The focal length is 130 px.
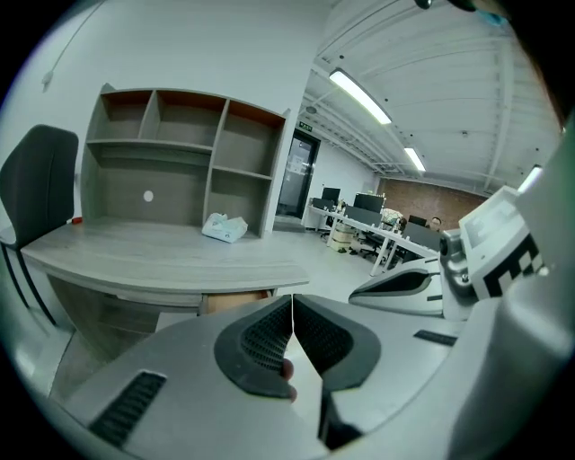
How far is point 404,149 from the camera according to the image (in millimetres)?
2168

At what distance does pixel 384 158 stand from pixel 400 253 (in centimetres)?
278.4

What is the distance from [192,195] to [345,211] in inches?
103.97

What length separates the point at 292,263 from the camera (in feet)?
1.50

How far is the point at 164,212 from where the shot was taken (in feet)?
1.66

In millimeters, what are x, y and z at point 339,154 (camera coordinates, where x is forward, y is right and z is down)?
(3642, 1527, -2235)

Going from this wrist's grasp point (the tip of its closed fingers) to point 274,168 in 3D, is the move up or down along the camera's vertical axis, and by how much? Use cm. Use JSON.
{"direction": "up", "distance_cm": 31.4}

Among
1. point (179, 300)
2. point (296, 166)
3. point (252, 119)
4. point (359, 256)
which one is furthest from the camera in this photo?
point (296, 166)

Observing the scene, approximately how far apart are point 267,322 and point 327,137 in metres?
4.01

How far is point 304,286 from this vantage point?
148.3 centimetres

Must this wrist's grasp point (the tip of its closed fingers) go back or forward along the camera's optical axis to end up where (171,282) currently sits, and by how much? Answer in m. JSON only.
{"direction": "forward", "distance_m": 0.121}

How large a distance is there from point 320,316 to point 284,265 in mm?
367

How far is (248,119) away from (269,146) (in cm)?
16.9

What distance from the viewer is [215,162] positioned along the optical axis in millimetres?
540

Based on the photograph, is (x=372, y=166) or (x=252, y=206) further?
(x=372, y=166)

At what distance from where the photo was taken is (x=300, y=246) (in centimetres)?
267.2

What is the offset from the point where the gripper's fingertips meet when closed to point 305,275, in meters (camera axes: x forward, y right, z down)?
(0.289, 0.043, 0.090)

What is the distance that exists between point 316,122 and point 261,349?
3910mm

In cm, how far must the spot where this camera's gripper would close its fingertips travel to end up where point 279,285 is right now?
24.5

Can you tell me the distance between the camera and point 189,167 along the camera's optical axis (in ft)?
1.65

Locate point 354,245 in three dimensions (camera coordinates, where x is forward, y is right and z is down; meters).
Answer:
(3.458, 1.796, 0.472)

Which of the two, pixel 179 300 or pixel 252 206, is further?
pixel 252 206

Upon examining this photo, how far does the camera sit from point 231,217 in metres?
0.66

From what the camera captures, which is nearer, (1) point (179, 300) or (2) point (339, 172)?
(1) point (179, 300)

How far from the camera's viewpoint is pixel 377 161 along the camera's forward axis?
375.4 cm

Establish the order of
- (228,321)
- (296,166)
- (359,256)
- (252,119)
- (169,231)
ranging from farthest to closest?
(296,166), (359,256), (252,119), (169,231), (228,321)

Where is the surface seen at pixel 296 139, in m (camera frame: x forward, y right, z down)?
(3.186, 0.204, -2.327)
